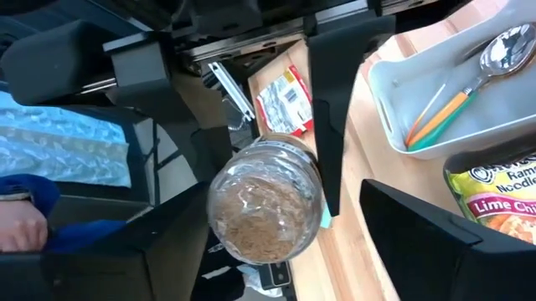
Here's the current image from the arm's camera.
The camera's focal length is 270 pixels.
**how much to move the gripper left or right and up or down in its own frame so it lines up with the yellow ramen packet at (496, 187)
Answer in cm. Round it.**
21 cm right, 7 cm down

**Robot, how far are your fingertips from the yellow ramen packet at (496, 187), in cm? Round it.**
26 cm

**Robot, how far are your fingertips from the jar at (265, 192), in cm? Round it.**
3 cm

